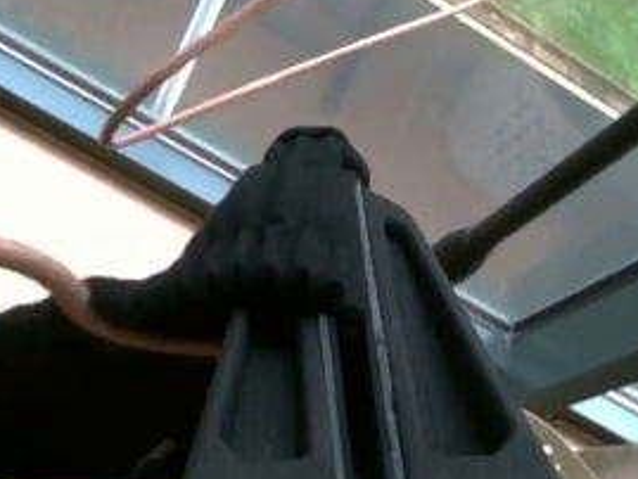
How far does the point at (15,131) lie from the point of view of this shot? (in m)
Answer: 1.27 m
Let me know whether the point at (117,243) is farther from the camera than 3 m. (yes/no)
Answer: no
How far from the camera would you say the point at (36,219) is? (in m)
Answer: 1.23 m
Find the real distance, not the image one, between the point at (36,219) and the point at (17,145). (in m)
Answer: 0.14 m
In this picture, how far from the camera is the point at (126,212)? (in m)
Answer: 1.31 m
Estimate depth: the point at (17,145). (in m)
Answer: 1.26 m
